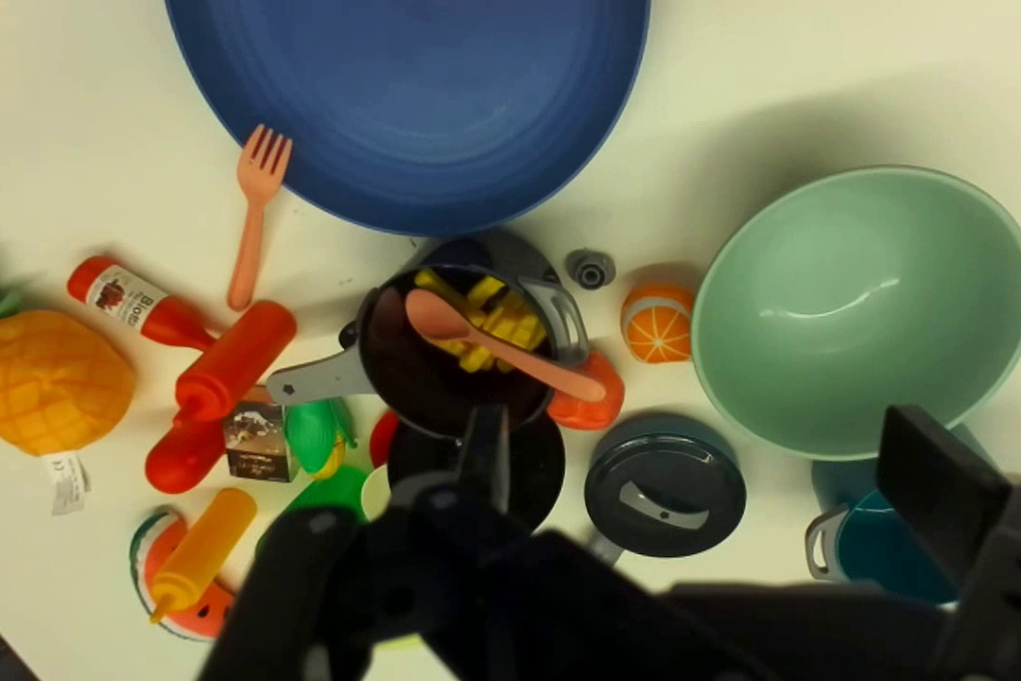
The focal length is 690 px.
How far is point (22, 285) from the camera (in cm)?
48.9
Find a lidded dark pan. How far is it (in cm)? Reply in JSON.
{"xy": [666, 488], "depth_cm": 48.2}
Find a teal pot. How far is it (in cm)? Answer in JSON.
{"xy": [895, 548], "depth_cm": 48.3}
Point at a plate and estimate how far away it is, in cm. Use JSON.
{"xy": [423, 86], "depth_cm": 39.6}
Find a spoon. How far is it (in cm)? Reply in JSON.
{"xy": [507, 354], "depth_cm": 39.7}
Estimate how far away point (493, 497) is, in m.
0.126
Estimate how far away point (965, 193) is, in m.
0.317
